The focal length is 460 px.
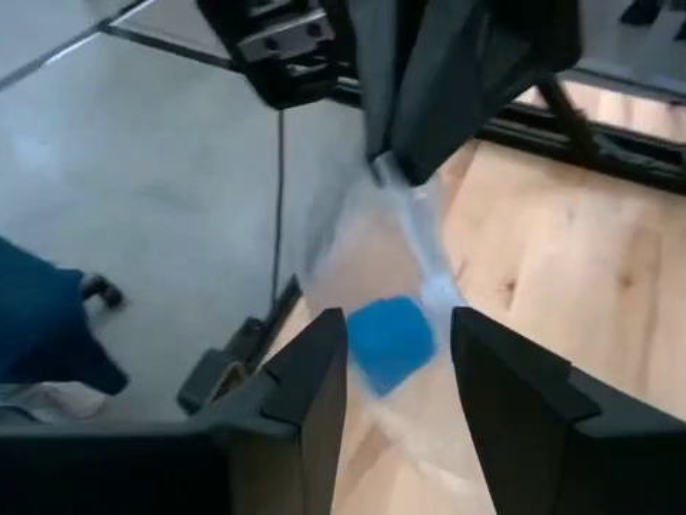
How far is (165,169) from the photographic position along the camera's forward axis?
1664mm

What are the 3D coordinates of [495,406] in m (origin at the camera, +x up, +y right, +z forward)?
(-0.026, 0.027, 0.081)

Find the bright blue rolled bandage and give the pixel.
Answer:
(389, 344)

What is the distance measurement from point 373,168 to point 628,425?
0.224ft

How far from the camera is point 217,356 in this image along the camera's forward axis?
0.359 metres

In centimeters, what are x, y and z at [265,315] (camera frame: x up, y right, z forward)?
(-5.5, -7.4, 44.8)

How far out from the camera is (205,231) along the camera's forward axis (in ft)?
4.851

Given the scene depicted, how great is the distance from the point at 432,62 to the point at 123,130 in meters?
1.968

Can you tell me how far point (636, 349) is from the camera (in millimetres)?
411

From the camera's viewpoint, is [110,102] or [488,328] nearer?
[488,328]

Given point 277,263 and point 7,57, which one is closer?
point 277,263

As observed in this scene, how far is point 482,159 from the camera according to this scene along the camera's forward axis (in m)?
0.570

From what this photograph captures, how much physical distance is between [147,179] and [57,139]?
0.472m

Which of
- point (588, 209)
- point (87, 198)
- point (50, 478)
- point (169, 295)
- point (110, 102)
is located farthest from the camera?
point (110, 102)

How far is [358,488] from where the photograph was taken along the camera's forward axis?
0.347 meters

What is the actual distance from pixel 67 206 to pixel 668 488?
181.2 cm

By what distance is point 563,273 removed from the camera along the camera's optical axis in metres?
0.464

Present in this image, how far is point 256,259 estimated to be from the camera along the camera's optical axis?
4.577 ft

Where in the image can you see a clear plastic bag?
[393, 215]
